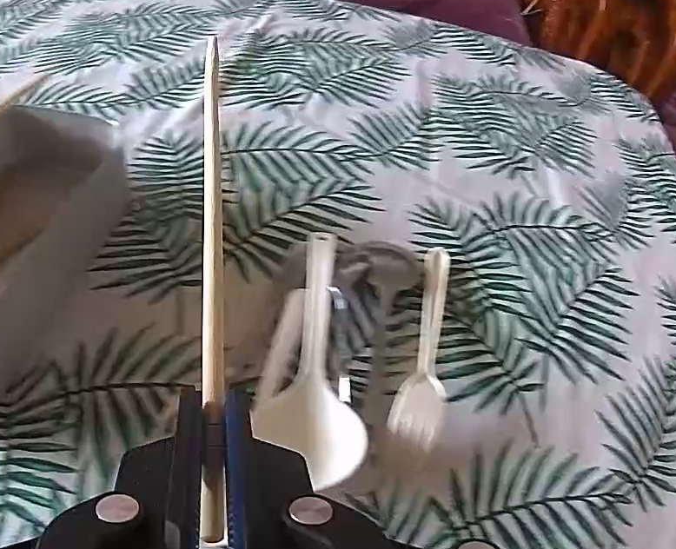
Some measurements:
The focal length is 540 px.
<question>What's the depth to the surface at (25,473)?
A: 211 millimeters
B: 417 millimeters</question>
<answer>A</answer>
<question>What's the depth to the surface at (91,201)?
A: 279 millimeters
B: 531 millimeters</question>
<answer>A</answer>
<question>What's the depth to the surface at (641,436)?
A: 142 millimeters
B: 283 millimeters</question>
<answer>B</answer>
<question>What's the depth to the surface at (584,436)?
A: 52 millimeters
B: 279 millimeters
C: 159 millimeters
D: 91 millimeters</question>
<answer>B</answer>
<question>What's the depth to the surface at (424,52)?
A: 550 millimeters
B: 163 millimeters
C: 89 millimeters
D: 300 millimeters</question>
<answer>A</answer>
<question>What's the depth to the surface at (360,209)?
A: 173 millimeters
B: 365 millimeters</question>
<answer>B</answer>
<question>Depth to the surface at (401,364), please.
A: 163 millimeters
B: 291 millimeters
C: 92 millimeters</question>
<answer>B</answer>
